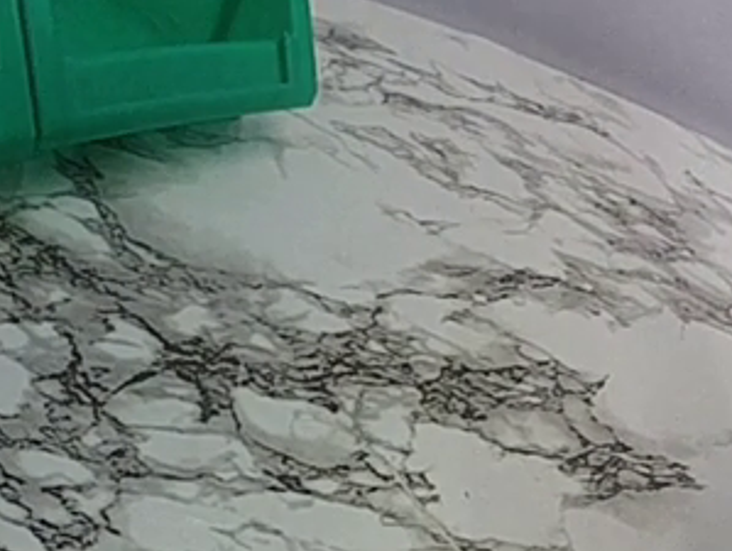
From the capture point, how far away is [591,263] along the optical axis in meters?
0.374

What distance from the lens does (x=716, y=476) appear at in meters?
0.306

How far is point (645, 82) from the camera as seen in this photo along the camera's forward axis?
0.576m

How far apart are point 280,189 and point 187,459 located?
0.134 meters

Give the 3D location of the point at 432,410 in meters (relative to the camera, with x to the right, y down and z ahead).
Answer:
(0.022, 0.044, 0.271)

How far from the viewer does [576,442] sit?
0.287 m

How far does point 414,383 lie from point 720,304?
0.690ft

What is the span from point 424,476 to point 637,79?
42.4 centimetres

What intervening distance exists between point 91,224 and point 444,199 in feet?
0.517

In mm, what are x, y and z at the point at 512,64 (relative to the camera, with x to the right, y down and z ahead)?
(92, -132, 504)

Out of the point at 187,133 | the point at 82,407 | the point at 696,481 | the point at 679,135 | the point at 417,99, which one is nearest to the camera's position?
the point at 82,407

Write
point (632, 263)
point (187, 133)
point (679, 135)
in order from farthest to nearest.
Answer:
point (679, 135), point (632, 263), point (187, 133)

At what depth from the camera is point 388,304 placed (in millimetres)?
299

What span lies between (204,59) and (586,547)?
0.214 m

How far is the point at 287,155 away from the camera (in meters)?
0.342

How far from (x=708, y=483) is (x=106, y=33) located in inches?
12.70

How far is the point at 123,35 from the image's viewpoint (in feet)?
1.184

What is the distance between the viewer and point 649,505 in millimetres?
279

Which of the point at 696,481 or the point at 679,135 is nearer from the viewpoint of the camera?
the point at 696,481

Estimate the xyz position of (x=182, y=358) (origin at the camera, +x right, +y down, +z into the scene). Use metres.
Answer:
(-0.056, 0.025, 0.246)

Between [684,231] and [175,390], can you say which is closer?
[175,390]

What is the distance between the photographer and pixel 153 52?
274 millimetres

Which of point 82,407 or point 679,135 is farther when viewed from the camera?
point 679,135
